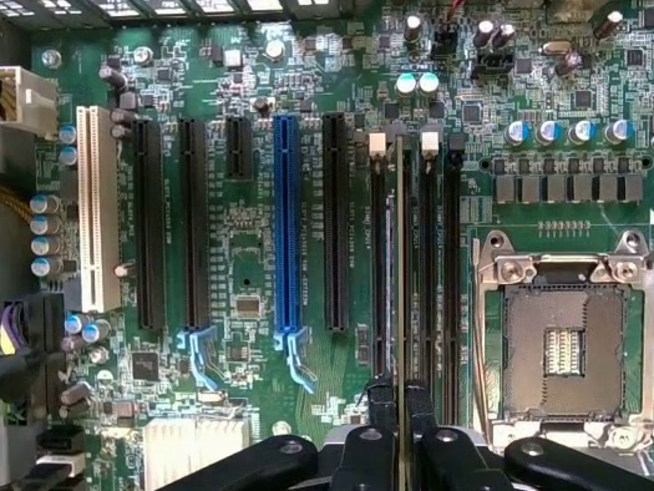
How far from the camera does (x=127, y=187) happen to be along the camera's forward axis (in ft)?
0.722

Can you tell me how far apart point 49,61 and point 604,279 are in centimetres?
25.8

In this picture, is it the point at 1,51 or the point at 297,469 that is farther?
the point at 1,51

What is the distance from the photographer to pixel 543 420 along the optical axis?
0.201m

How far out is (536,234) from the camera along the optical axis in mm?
201

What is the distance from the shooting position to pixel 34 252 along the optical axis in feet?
0.743

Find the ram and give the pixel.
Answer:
[400, 269]

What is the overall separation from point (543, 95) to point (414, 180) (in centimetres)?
6.5

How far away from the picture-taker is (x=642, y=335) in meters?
0.197

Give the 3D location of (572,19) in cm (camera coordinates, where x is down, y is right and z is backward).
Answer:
(-9.3, 10.0, -19.4)

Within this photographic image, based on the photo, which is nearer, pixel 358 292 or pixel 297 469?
pixel 297 469

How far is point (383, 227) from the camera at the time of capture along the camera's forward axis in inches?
8.13

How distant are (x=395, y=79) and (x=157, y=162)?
0.108 metres

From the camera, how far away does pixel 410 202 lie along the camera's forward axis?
204mm

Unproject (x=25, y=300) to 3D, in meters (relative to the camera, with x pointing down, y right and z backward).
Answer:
(0.022, -0.122, -0.203)

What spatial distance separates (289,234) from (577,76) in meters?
0.137

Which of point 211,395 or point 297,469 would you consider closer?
point 297,469

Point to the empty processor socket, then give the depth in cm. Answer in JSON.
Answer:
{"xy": [566, 349], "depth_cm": 20.0}

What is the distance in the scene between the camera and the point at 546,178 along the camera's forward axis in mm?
197
